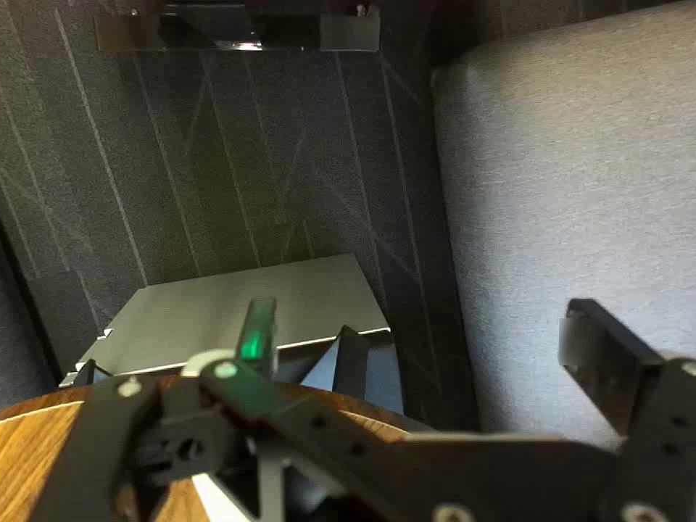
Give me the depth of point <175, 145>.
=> 52.5 inches.
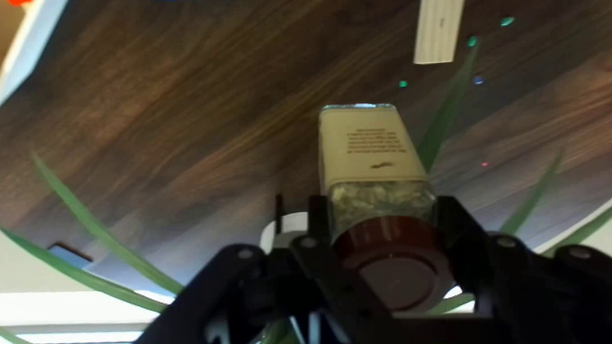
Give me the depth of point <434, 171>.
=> 17.3 inches.
